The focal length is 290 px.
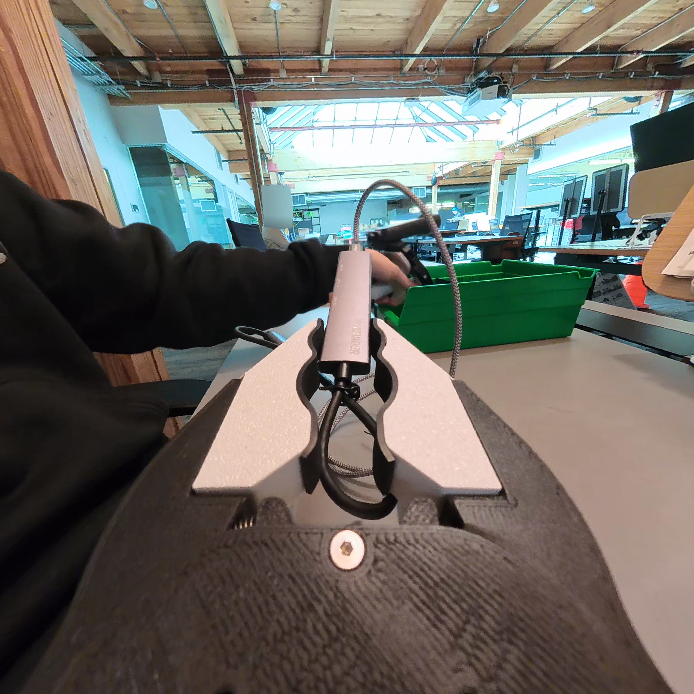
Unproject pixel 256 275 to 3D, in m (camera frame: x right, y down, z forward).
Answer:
(-0.128, -0.100, 0.411)

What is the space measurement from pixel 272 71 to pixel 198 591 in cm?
600.8

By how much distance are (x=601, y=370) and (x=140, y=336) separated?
58.2 centimetres

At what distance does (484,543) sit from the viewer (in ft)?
0.166

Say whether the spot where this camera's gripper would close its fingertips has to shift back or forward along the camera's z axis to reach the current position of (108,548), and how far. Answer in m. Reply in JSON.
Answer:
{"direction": "back", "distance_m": 0.100}

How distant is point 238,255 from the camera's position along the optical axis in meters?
0.414

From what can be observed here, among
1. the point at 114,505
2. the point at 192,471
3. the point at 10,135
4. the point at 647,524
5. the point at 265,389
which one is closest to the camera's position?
the point at 192,471

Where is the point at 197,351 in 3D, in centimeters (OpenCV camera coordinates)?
(-139.3, 4.6, 271.9)

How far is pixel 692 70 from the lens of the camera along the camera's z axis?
4753 mm

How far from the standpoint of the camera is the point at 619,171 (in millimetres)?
2104

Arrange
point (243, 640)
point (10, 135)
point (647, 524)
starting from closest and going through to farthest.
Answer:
point (243, 640) → point (647, 524) → point (10, 135)

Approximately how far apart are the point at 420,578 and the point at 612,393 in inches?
14.50

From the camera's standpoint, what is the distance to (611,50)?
14.619 feet

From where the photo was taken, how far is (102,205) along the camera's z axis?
70.8 cm

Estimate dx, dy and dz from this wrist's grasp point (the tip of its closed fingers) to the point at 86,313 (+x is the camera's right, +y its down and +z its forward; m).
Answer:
(-0.299, -0.024, 0.181)

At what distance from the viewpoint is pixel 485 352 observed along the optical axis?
0.422m

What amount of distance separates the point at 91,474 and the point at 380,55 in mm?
5409

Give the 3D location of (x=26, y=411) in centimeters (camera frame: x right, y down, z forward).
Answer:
(-25.3, 5.1, 23.0)

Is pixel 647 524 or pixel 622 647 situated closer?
pixel 622 647

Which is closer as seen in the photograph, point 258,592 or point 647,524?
point 258,592

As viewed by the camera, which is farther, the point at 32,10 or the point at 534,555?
the point at 32,10

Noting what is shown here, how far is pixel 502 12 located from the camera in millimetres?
3771

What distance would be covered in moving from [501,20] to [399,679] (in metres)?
6.225

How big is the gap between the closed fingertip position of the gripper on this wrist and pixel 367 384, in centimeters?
21.5

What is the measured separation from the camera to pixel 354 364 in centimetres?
12.0

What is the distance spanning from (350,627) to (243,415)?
53mm

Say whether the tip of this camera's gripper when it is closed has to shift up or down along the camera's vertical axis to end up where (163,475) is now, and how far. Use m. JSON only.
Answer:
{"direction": "down", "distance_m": 0.043}
